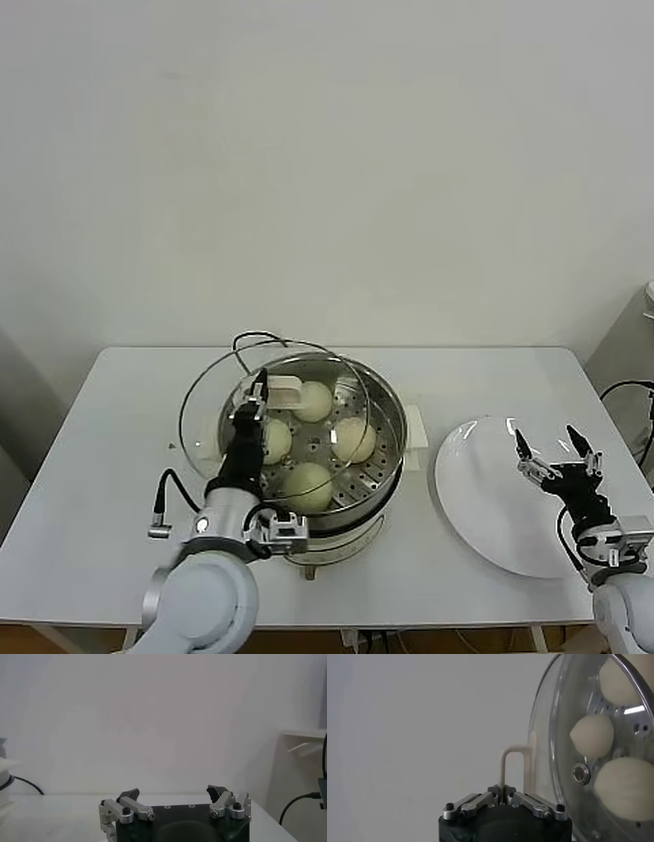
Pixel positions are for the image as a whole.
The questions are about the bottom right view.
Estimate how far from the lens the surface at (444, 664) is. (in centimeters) Close to 56cm.
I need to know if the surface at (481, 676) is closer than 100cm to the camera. yes
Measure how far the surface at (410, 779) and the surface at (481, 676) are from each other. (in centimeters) Best guess: 42cm.
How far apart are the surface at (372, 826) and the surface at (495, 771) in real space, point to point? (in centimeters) Looks like 46cm.
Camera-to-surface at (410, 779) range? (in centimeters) Looks like 56cm.
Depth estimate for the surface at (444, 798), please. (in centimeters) About 56cm.
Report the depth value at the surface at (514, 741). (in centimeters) Estimated at 56cm.
